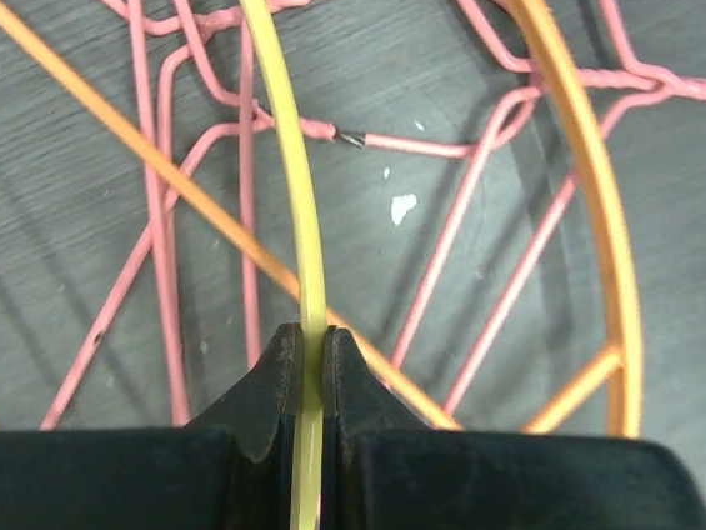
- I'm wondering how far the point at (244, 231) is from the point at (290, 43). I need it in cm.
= 6.2
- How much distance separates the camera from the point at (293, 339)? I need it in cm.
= 12.8
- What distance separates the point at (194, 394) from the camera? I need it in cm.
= 18.7
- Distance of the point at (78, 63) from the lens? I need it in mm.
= 163
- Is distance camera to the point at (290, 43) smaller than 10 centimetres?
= no
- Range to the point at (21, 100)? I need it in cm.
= 16.2
